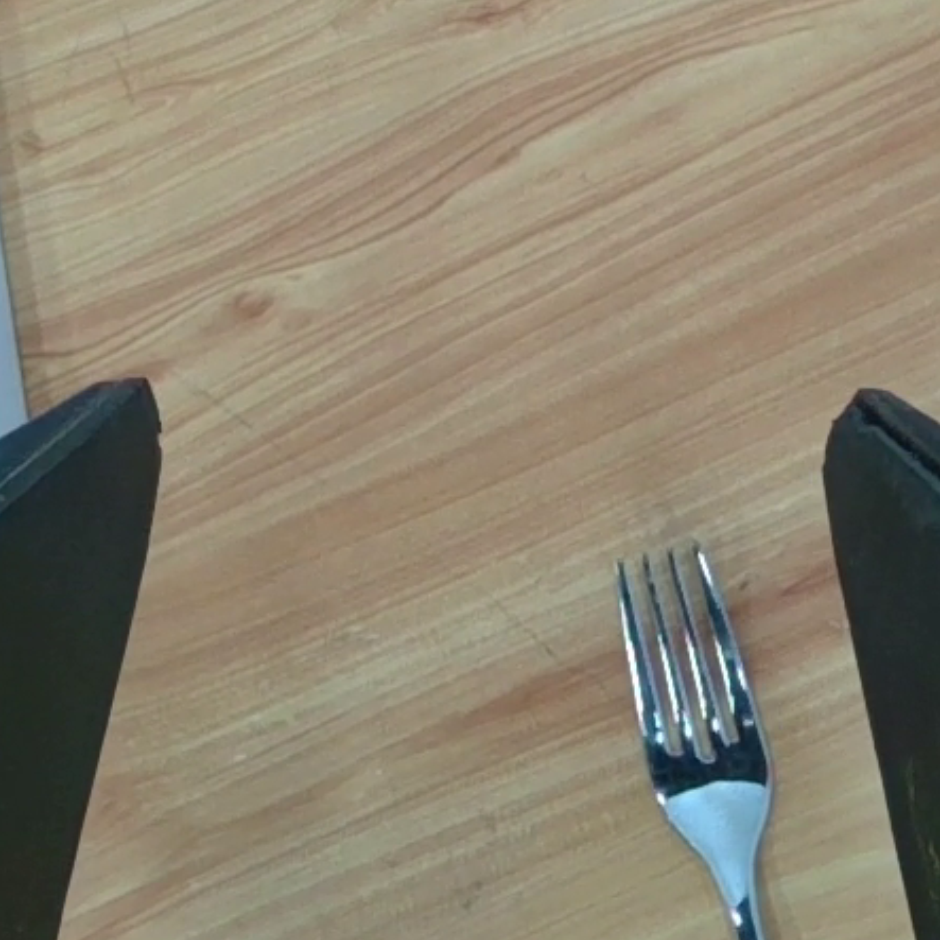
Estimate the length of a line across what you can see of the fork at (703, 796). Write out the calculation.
Real size ~ 2.1 cm
Opposite edges: (661, 807), (770, 779)
Apparent size = sqrt((770 - 661)**2 + (807 - 779)**2) = 113 px
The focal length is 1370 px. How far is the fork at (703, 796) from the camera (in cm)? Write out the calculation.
Depth = focal length * real size / apparent size = 1370 * 2.1 / 113 = 25.5 cm
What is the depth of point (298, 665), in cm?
28.7
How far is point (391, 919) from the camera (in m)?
0.262
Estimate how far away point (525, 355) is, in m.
0.310
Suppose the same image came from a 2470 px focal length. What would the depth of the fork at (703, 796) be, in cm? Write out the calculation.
Depth = focal length * real size / apparent size = 2470 * 2.1 / 113 = 45.9 cm
